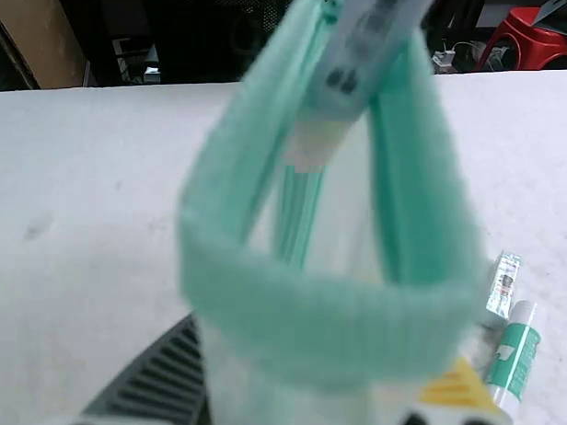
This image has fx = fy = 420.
How much distance lies between the surface at <113, 311> and the surface at <40, 376>, point to point in centimetres? Format: JSON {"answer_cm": 5.1}
Estimate the camera's range to the surface at <40, 376>. Report lengths in centimetres. Format: JSON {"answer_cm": 23.2}
How far is the surface at <90, 204> away from the surface at <551, 272> in centimetres? Format: JSON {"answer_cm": 34.1}
which one is more distant the surface at <551, 272> or the surface at <562, 370>
Format: JSON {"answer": "surface at <551, 272>"}
does the surface at <159, 298> sit further than 50 cm away from the lens
Format: JSON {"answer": false}
depth of the surface at <550, 350>
Report lengths in centimetres. Format: JSON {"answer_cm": 27.2}
Calculate the distance from the surface at <159, 298> to the surface at <550, 350>. Report lengths in centimetres. Format: JSON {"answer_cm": 25.2}
